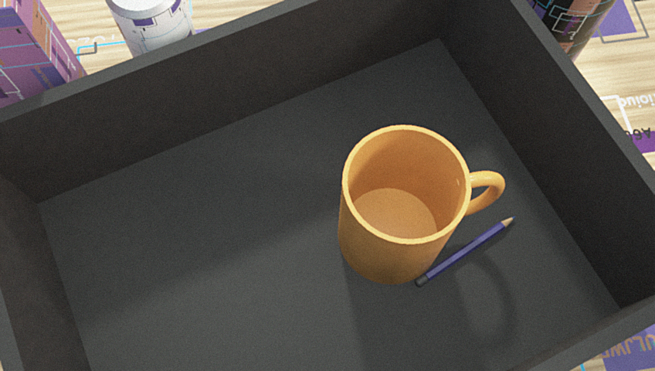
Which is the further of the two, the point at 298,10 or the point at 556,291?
the point at 556,291

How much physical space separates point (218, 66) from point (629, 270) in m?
0.332

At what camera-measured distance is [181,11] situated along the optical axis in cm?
43.1

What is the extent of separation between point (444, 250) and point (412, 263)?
0.237 ft

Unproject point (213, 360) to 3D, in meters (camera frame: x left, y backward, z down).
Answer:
(0.084, -0.448, 0.130)

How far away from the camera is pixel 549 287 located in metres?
0.472

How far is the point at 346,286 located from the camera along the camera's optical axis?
47.0 cm

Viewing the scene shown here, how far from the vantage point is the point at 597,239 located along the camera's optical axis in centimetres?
45.6

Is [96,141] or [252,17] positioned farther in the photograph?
[96,141]

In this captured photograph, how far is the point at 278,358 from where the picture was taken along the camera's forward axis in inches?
17.68

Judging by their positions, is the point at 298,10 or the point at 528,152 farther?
the point at 528,152

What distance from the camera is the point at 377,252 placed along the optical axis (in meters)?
0.403

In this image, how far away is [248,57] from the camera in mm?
452

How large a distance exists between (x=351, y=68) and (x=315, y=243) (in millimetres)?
163

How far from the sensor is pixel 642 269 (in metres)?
0.420

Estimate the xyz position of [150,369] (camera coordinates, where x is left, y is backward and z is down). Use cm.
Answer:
(13.1, -44.5, 13.5)

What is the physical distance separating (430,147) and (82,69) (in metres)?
0.280
